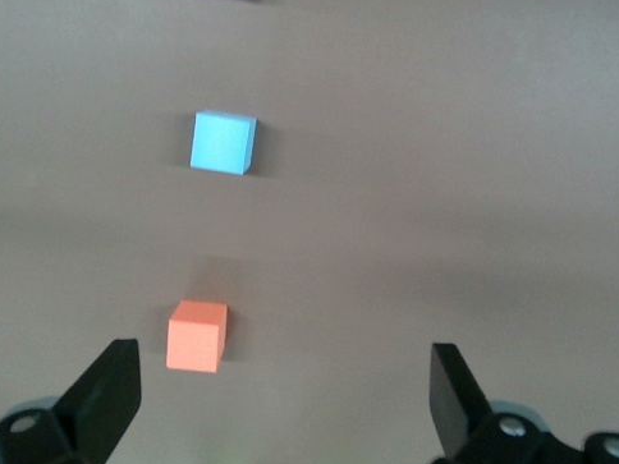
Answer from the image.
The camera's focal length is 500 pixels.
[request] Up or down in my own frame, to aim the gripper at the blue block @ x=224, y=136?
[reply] up
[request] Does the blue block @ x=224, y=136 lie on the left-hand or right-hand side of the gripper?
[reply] left
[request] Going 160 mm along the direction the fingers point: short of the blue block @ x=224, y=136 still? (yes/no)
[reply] yes
